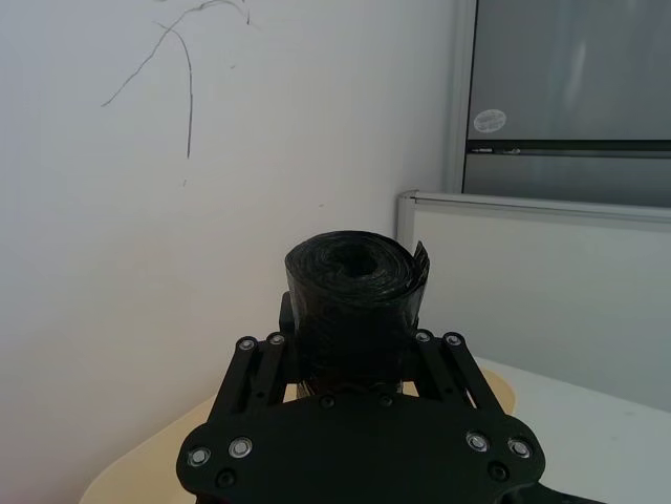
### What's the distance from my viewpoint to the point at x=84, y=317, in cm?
About 32.9 cm.

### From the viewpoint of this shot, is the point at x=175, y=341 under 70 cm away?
Yes.

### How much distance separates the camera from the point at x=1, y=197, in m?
About 0.266 m.

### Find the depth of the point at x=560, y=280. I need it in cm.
About 71.6 cm.

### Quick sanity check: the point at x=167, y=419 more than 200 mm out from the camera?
Yes.

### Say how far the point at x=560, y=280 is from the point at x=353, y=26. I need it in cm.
About 53.6 cm.

